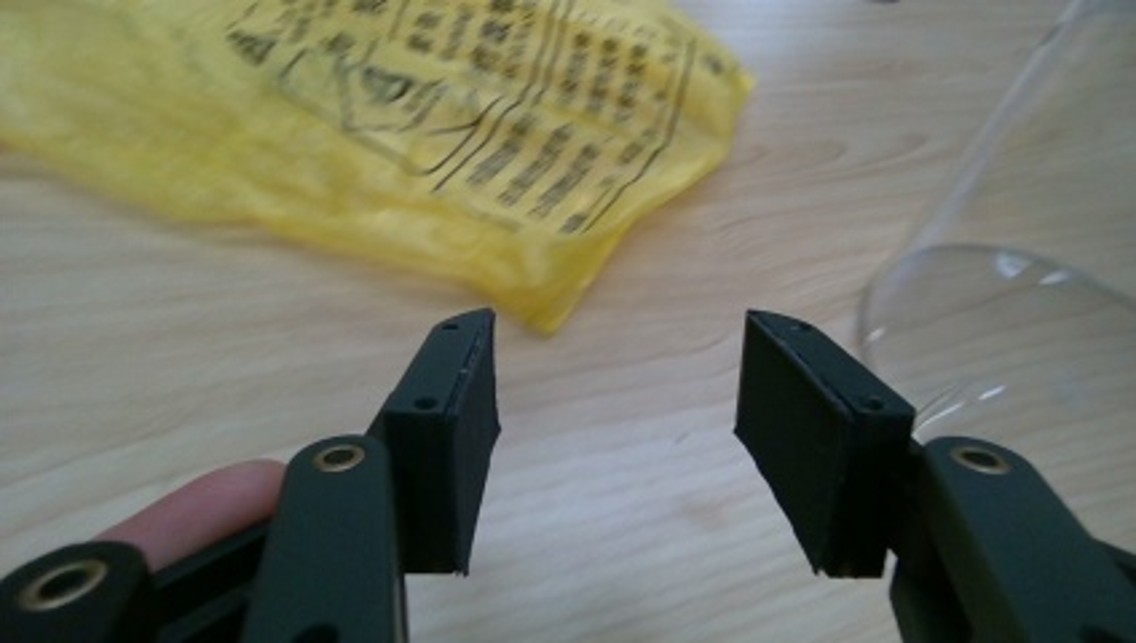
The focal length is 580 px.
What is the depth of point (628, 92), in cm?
23.8
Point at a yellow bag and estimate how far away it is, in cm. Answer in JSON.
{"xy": [451, 137], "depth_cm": 22.3}
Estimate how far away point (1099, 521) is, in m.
0.168
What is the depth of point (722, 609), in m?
0.140
